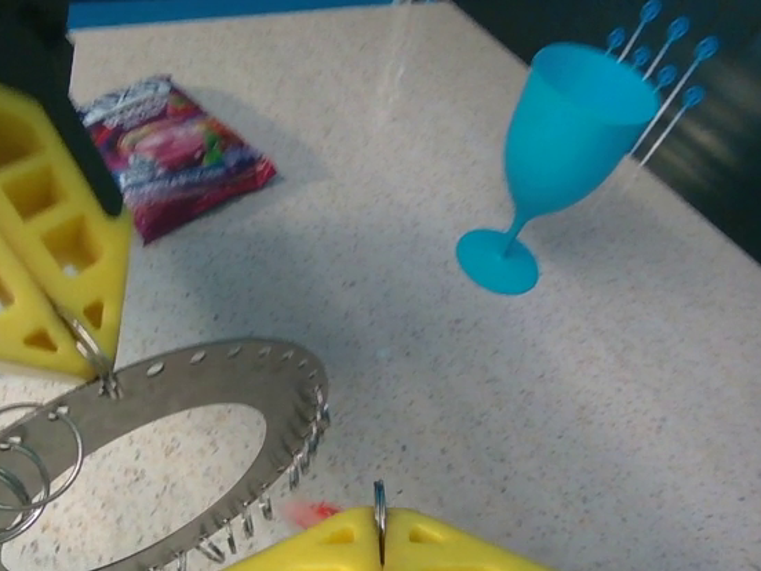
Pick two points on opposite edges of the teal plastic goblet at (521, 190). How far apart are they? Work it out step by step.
True size ~ 18.3 cm
Edges: (465, 272), (614, 56)
Size in pixels = sqrt((614 - 465)**2 + (272 - 56)**2) = 262 px
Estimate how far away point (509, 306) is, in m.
0.437
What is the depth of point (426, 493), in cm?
33.1
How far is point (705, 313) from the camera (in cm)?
48.4
